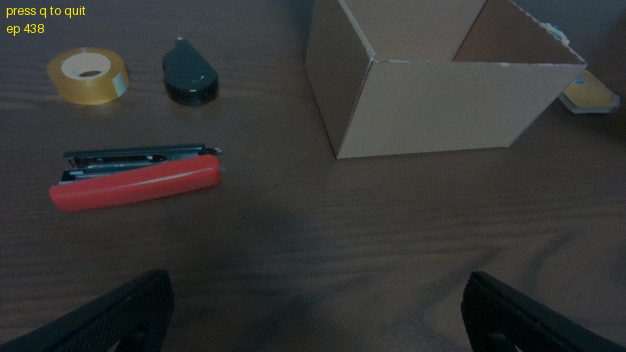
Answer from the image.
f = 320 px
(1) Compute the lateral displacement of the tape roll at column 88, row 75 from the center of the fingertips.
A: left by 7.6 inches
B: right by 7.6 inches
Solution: A
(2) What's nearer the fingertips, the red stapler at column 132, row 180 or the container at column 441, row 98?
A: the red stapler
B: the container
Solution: A
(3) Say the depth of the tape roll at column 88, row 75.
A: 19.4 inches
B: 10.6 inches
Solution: B
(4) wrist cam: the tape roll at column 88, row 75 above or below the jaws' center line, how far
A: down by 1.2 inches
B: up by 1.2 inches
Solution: B
